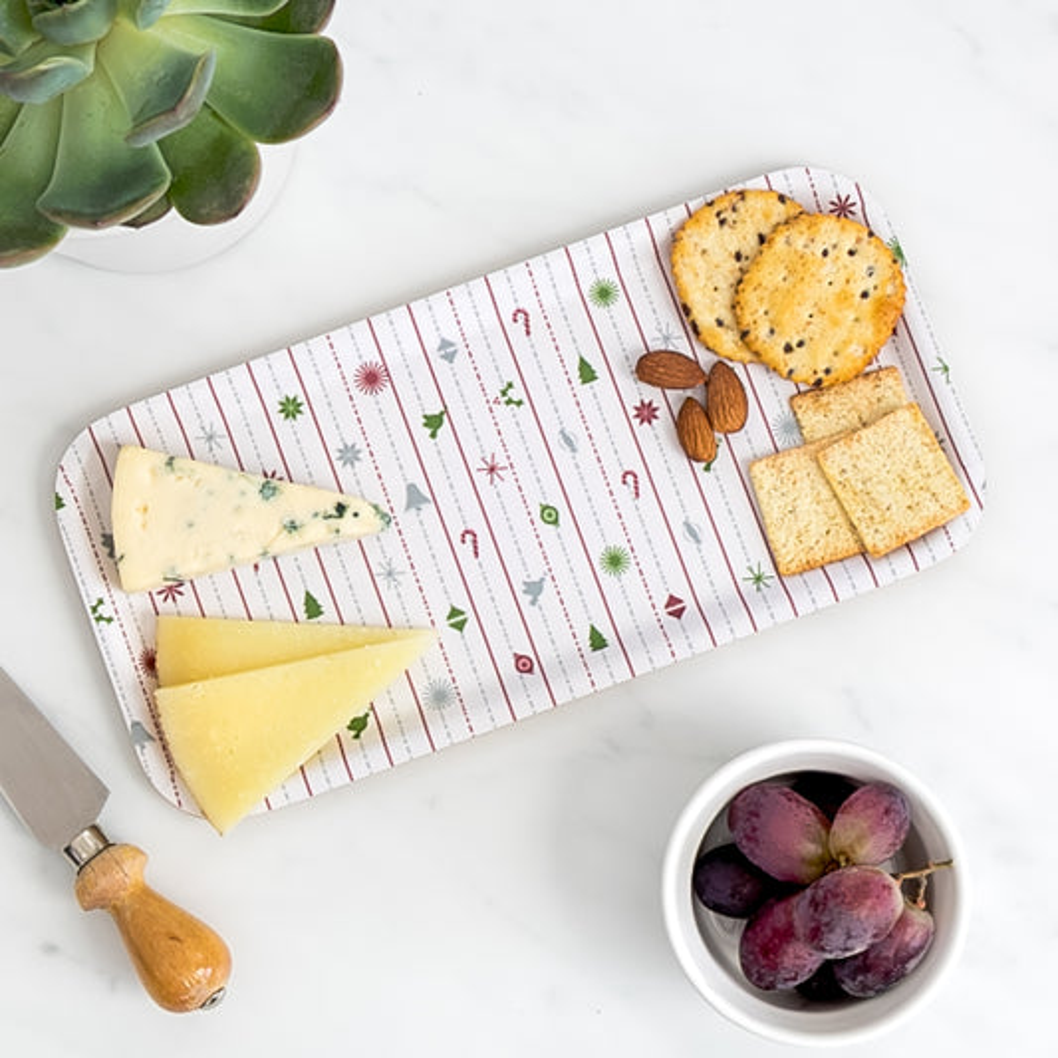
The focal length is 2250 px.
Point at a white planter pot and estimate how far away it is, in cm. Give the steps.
Position in the image: (177, 231)
Edges: (58, 255), (284, 183)
Size in the image = sqrt((284 - 58)**2 + (255 - 183)**2) = 237 px
Real size ~ 8.3 cm
Distance from the camera = focal length * real size / size in the image = 2250 * 8.3 / 237 = 78.8 cm
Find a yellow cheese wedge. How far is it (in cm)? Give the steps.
Position in the image: (270, 721)
Edges: (177, 769), (433, 636)
Size in the image = sqrt((433 - 177)**2 + (769 - 636)**2) = 288 px
Real size ~ 10.0 cm
Distance from the camera = focal length * real size / size in the image = 2250 * 10.0 / 288 = 78.1 cm
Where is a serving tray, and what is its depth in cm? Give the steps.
Position in the image: (501, 495)
Edges: (80, 590), (953, 392)
Size in the image = sqrt((953 - 80)**2 + (590 - 392)**2) = 895 px
Real size ~ 31.7 cm
Distance from the camera = focal length * real size / size in the image = 2250 * 31.7 / 895 = 79.7 cm
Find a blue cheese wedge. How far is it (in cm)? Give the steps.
Position in the image: (217, 519)
Edges: (112, 519), (388, 517)
Size in the image = sqrt((388 - 112)**2 + (519 - 517)**2) = 276 px
Real size ~ 9.6 cm
Distance from the camera = focal length * real size / size in the image = 2250 * 9.6 / 276 = 78.3 cm
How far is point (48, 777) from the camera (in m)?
0.786
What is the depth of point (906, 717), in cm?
80.0
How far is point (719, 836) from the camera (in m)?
0.767
